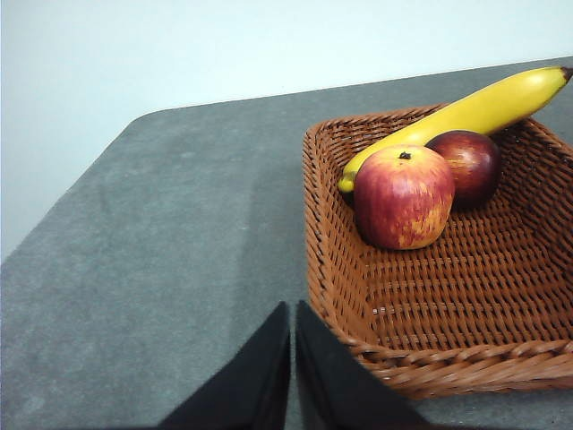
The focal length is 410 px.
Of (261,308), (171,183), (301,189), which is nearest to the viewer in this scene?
(261,308)

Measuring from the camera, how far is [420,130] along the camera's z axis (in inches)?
13.91

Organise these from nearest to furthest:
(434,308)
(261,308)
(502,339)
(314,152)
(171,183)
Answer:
1. (502,339)
2. (434,308)
3. (261,308)
4. (314,152)
5. (171,183)

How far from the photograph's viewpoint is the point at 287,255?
33.0 cm

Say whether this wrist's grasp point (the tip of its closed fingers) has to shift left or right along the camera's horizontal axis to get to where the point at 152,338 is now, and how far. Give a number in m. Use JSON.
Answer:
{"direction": "left", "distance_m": 0.096}

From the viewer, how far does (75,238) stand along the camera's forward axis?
1.287ft

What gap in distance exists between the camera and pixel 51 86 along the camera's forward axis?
2.223 feet

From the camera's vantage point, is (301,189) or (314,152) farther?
(301,189)

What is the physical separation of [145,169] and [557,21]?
0.661 meters

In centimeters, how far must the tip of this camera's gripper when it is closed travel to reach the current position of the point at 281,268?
19.5

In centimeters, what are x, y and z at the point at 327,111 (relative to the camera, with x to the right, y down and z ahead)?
(5.1, -15.6, 61.0)

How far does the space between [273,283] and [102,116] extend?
0.551 m

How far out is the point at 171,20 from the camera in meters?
0.628

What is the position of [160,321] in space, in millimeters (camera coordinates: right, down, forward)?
(-93, 74, 286)

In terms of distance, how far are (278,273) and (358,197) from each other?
0.276 ft

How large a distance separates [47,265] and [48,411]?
0.532 ft

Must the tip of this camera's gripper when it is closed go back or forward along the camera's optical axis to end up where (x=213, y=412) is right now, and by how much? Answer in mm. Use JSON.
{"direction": "back", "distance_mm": 53}

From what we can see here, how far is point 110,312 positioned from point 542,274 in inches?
11.88

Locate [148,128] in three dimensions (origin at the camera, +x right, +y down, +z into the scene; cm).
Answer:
(-23.8, -14.3, 66.9)

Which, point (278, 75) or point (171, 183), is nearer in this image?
point (171, 183)

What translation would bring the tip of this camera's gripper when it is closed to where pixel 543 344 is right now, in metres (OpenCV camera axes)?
(0.101, 0.023, 0.044)

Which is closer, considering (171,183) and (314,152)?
(314,152)

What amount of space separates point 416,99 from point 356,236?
1.205 ft

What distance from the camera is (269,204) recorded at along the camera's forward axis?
1.311 feet

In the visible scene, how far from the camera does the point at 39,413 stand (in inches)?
9.32

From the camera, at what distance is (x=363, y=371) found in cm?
8.2

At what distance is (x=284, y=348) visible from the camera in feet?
0.318
